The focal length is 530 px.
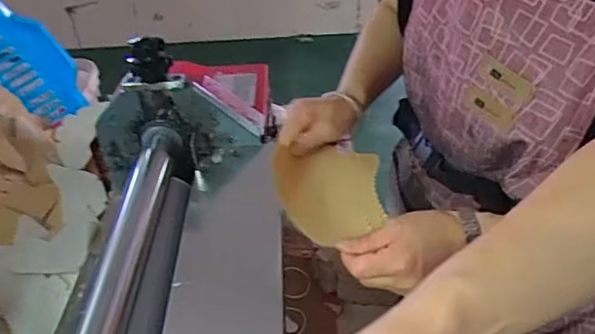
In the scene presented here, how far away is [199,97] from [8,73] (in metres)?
0.469

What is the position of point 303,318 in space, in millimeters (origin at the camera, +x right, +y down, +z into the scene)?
(8, 195, 675)

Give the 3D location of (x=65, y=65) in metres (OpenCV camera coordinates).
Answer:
(-0.395, -0.173, 0.894)

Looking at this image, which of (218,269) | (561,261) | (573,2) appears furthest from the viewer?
(218,269)

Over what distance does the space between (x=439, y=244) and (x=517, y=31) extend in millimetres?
193

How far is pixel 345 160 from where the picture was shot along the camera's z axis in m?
0.547

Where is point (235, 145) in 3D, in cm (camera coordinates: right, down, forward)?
(-7.6, -2.6, 64.5)

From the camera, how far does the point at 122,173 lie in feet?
2.192

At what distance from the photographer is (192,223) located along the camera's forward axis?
712 mm

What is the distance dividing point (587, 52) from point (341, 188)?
0.236 m

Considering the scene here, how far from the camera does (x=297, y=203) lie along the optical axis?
18.40 inches

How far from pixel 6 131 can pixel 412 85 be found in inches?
24.30

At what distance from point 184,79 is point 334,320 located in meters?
0.358

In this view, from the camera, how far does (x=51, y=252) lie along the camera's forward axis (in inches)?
27.66

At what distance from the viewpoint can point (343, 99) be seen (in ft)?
1.892

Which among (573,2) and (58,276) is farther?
(58,276)

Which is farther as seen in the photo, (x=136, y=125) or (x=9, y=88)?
(x=9, y=88)

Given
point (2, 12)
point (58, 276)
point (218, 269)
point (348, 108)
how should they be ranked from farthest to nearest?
point (2, 12) > point (218, 269) > point (58, 276) > point (348, 108)

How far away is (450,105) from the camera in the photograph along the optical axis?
51.9cm

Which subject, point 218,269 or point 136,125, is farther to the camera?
point 218,269

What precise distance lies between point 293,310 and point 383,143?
26.9 cm

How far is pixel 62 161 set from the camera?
88.3 cm

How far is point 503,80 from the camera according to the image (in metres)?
0.461
